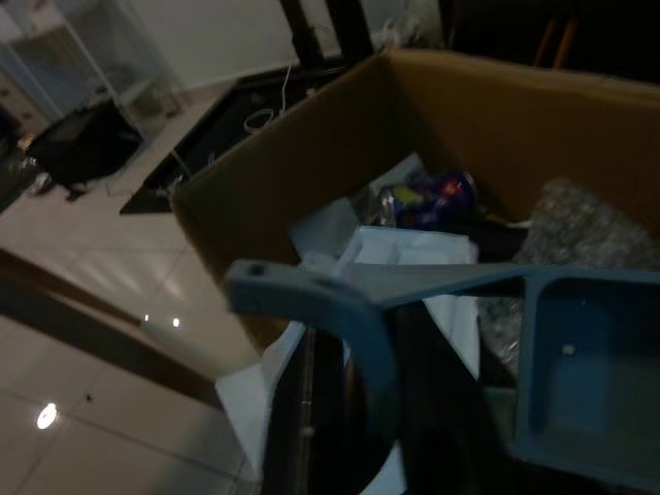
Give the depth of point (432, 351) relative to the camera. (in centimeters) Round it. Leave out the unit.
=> 7
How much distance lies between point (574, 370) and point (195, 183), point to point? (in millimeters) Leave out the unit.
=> 367
